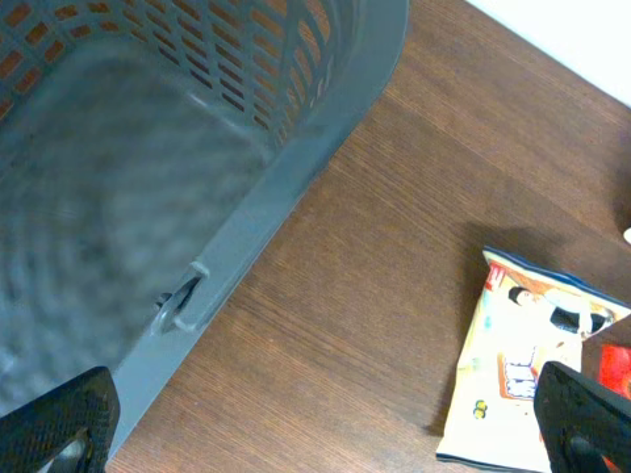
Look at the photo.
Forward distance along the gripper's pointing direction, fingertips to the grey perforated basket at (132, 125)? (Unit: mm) 326 mm
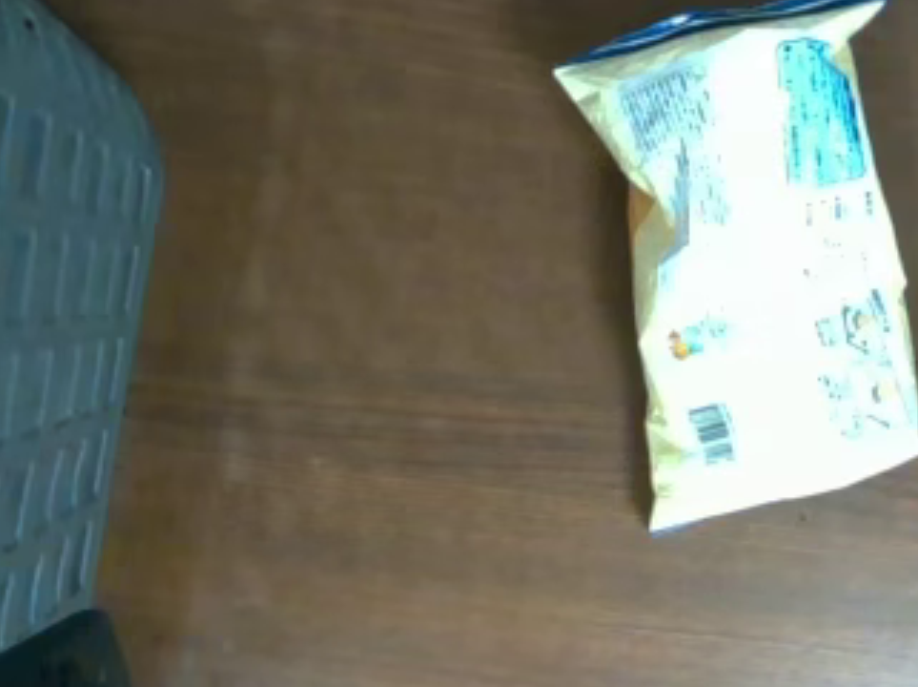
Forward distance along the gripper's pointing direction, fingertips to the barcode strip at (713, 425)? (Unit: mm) 260 mm
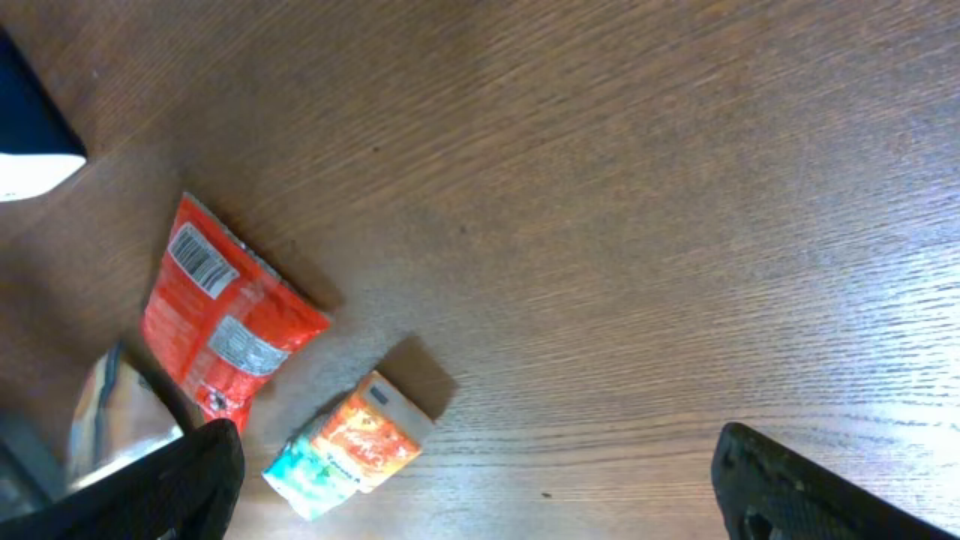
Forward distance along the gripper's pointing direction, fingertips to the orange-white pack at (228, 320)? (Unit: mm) 171 mm
